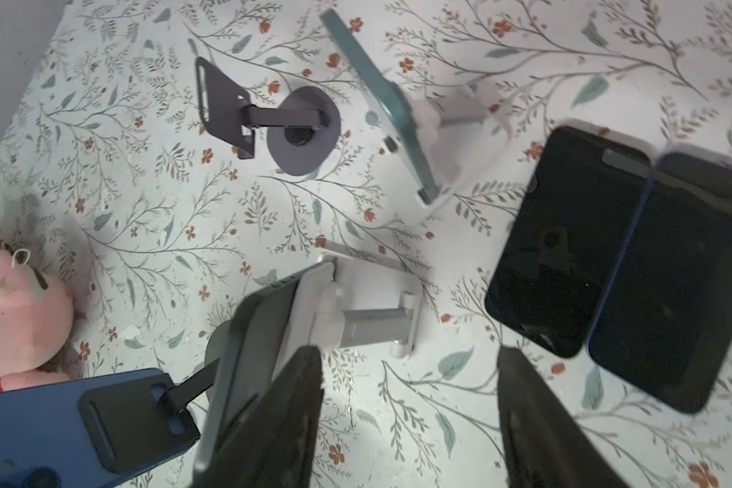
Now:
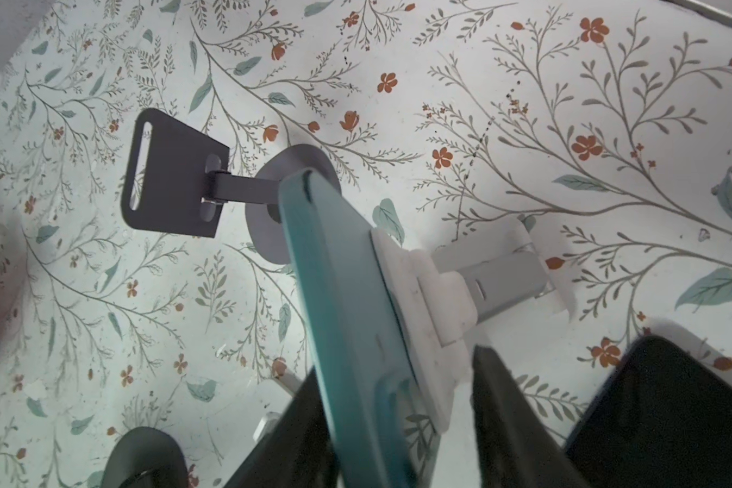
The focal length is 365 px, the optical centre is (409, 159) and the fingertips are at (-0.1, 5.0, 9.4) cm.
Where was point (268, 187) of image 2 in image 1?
[285, 113]
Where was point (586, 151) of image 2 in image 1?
[501, 31]
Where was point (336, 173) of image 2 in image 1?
[332, 99]
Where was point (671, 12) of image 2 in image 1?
out of view
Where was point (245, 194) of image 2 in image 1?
[270, 120]
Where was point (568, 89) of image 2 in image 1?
out of view
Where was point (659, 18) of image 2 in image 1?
out of view
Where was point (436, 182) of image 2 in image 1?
[405, 82]
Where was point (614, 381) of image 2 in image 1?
[540, 162]
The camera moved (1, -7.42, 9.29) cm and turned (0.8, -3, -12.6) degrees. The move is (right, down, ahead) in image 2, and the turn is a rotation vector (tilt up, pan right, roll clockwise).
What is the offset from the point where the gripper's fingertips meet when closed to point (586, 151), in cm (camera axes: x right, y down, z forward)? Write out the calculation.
Match in image 1: (501, 31)
Lens distortion: small, but non-square pixels can throw off triangulation
Estimated depth ~ 22.1 cm
Right of the camera = (x - centre x) * depth / focal length = (586 - 409) * 22.1 / 365 = 10.7 cm
Down from the camera = (y - centre y) * depth / focal length = (151 - 159) * 22.1 / 365 = -0.5 cm
Offset = (right, down, depth) - fingertips = (10.7, -0.5, 22.1) - (-0.1, 5.0, 9.4) = (10.8, -5.5, 12.7) cm
Between the fingers? no
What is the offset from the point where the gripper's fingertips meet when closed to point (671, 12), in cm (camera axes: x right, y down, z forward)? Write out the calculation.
Match in image 1: out of view, so can't triangulate
Estimated depth ~ 22.6 cm
Right of the camera ~ 16.3 cm
Down from the camera ~ -8.5 cm
Offset = (right, down, depth) - fingertips = (16.3, -8.5, 22.6) - (-0.1, 5.0, 9.4) = (16.4, -13.5, 13.2) cm
Between the fingers? no
